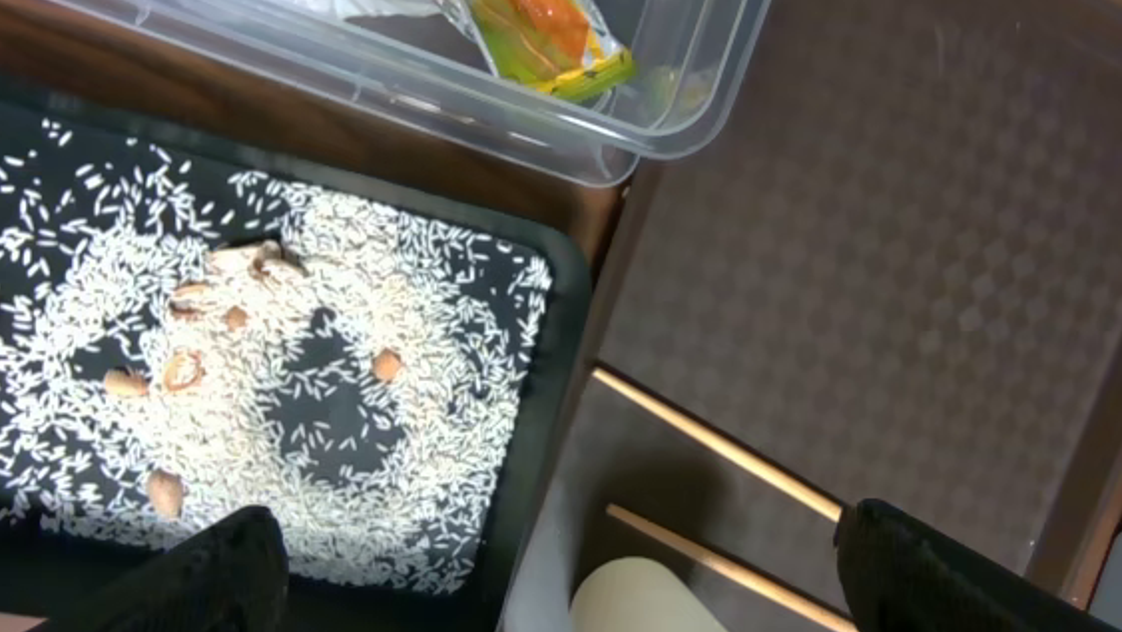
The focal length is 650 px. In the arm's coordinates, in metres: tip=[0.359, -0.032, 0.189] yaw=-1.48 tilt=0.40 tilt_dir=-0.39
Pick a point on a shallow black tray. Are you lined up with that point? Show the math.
Shallow black tray: pixel (562, 308)
Going straight down, the gripper lands at: (470, 339)
Offset right in the image: about 0.041 m
Offset up in the image: about 0.014 m
Image right, in the arm's axes = (cos(yaw), sin(yaw)) = (cos(-1.48), sin(-1.48)) = (0.091, -0.996)
Image up, in the arm's axes = (-sin(yaw), cos(yaw)) = (0.996, 0.091)
Move = offset right * image right + offset up * image up = 0.041 * (0.091, -0.996) + 0.014 * (0.996, 0.091) = (0.018, -0.040) m
Target = tip + move = (0.359, -0.032) + (0.018, -0.040) = (0.377, -0.072) m
Distance to move = sqrt(0.018^2 + (-0.040)^2) = 0.044 m
Lined up (within 0.02 m)? 0.044 >= 0.02, so no
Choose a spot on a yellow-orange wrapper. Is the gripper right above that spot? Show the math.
Yellow-orange wrapper: pixel (535, 18)
Going straight down, the gripper lands at: (470, 339)
Offset right in the image: about 0.025 m
Offset up in the image: about 0.133 m
Image right, in the arm's axes = (cos(yaw), sin(yaw)) = (cos(-1.48), sin(-1.48)) = (0.091, -0.996)
Image up, in the arm's axes = (-sin(yaw), cos(yaw)) = (0.996, 0.091)
Move = offset right * image right + offset up * image up = 0.025 * (0.091, -0.996) + 0.133 * (0.996, 0.091) = (0.135, -0.013) m
Target = tip + move = (0.359, -0.032) + (0.135, -0.013) = (0.494, -0.045) m
Distance to move = sqrt(0.135^2 + (-0.013)^2) = 0.136 m
Lined up (within 0.02 m)? 0.136 >= 0.02, so no
